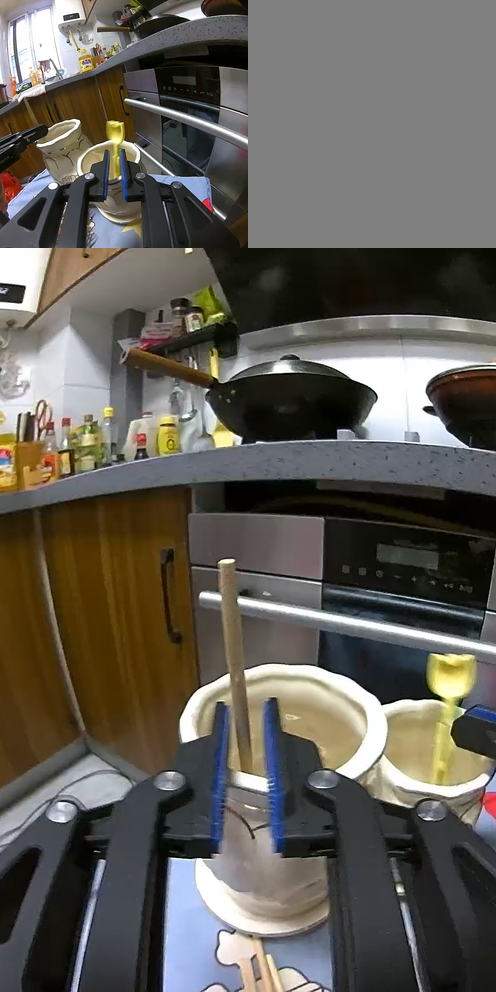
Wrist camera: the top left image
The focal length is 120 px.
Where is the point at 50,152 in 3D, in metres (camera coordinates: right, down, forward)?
(-0.096, 0.037, 0.130)

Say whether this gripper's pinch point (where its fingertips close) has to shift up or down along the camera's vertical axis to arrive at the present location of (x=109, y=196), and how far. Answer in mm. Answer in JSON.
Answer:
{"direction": "down", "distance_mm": 41}

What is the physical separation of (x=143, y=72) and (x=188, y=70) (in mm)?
169

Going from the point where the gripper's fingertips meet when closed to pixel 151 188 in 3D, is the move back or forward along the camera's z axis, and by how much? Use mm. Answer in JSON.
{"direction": "back", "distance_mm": 63}

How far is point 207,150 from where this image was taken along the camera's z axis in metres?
0.23

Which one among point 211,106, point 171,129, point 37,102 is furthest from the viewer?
point 37,102

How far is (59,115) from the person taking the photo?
81.4 cm

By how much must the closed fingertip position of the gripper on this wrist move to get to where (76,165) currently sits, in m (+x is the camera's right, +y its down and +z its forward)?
(-0.054, 0.019, 0.014)

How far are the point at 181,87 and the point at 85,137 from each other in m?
0.24

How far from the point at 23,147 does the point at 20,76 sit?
1646mm

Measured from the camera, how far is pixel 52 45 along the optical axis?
1.07 meters

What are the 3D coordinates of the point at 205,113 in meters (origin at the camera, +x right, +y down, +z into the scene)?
(0.177, -0.024, 0.210)

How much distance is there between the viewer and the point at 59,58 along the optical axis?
1119 millimetres

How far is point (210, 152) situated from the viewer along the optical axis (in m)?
0.22

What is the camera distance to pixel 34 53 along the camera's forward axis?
99.6 cm

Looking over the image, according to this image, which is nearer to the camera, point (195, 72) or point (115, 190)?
point (115, 190)

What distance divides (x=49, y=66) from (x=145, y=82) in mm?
1105

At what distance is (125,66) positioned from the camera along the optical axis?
464 mm

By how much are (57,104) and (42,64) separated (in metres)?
0.53

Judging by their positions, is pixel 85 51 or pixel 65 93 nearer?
pixel 65 93

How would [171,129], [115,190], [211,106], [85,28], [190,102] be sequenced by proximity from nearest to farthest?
[115,190] < [211,106] < [190,102] < [171,129] < [85,28]

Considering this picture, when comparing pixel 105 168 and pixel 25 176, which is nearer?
pixel 105 168

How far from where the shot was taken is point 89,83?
0.85 m

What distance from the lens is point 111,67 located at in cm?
54.0

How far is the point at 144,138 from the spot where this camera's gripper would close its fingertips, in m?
0.41

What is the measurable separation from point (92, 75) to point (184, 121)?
2.585 feet

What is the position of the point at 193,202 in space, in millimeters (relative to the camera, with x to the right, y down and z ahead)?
(42, 46, 49)
